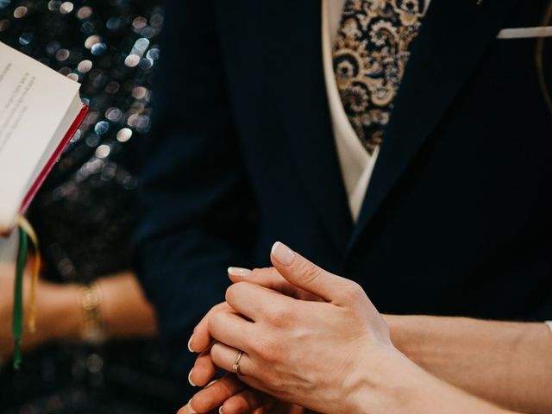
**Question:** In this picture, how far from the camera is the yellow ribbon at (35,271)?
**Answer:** 105.4cm

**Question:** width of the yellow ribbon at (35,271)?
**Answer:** 0.7cm

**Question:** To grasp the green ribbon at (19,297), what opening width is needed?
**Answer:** 0.9cm

